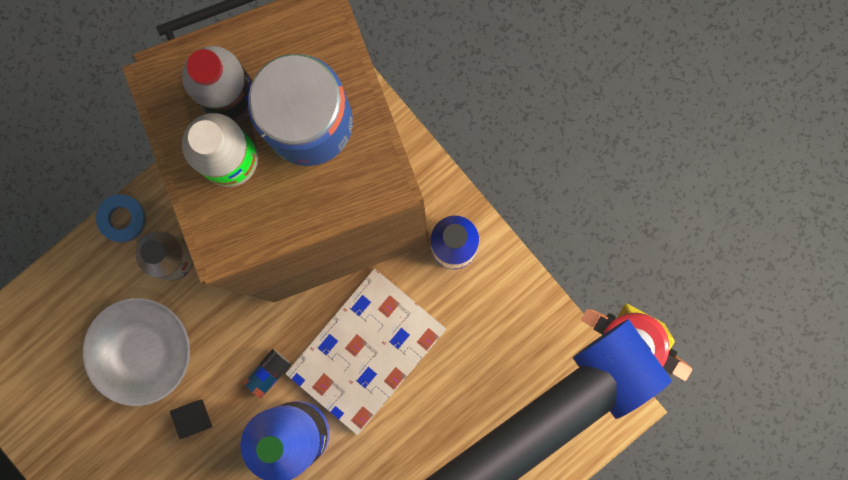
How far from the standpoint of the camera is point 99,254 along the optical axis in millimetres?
1969

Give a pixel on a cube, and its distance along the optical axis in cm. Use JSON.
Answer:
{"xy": [191, 419], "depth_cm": 191.0}

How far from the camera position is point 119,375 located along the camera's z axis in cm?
194.7

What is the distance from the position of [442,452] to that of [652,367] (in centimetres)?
59.8

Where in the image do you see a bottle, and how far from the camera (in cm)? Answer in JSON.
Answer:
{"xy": [217, 82], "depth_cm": 127.9}

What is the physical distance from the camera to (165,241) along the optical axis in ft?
6.09

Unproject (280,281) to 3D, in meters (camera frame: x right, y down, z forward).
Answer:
(-0.167, 0.048, 1.672)

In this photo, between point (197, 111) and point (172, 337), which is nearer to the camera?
point (197, 111)

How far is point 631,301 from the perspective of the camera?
2.65 meters

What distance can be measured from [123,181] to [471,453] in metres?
1.47

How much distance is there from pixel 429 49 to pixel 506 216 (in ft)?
1.13

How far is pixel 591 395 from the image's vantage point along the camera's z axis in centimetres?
138.9

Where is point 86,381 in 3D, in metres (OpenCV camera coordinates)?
(-0.458, 0.192, 1.956)

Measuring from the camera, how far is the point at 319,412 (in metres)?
1.92

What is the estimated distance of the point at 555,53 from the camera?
8.803ft

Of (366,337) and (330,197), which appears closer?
(330,197)

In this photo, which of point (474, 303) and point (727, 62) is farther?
point (727, 62)

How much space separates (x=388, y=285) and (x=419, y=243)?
0.295 feet

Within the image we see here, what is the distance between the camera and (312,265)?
1623mm
